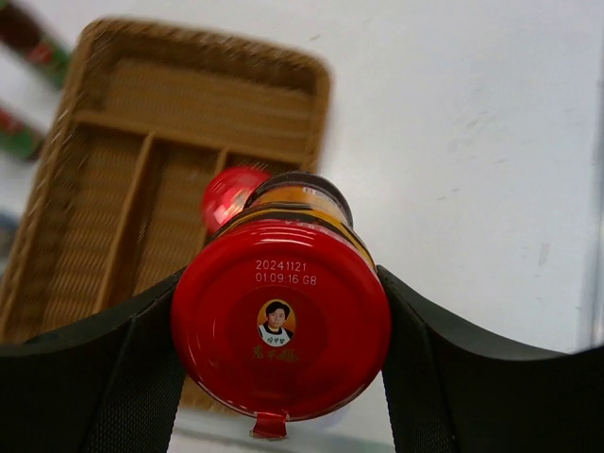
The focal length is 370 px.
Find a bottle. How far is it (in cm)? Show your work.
Position in the image: (24, 35)
Edges: (20, 56), (42, 29)
Apparent size = sqrt((42 - 20)**2 + (56 - 29)**2) = 35 px
Physical size ~ 3.8 cm
Distance = focal length * physical size / apparent size = 370 * 3.8 / 35 = 40.2 cm
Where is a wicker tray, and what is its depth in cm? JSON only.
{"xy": [166, 106], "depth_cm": 46.1}
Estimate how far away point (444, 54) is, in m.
0.485
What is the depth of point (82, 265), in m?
0.433
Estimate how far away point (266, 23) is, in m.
0.487
